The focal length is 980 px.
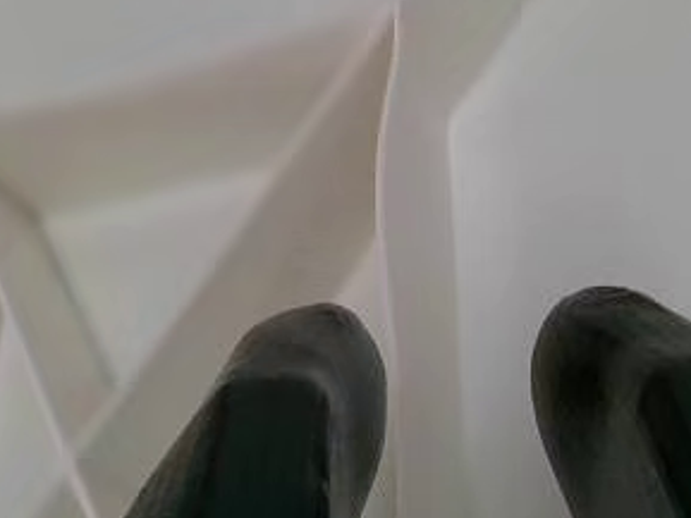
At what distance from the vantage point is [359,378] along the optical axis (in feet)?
0.283

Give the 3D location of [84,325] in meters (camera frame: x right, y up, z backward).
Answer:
(-0.043, -0.011, -0.164)

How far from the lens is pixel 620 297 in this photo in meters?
0.093

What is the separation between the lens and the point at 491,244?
0.151 metres

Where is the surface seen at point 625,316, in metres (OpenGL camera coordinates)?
(0.025, -0.005, -0.087)

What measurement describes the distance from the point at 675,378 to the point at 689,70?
0.096 metres

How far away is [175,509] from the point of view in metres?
0.067

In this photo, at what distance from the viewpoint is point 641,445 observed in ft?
0.233

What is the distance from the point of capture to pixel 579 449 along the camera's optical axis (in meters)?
0.089

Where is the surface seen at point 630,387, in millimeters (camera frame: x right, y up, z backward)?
(22, -10, -76)

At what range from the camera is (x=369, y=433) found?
0.086m

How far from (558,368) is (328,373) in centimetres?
2.5

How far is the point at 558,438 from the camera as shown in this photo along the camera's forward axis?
0.096 meters

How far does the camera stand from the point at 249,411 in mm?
72
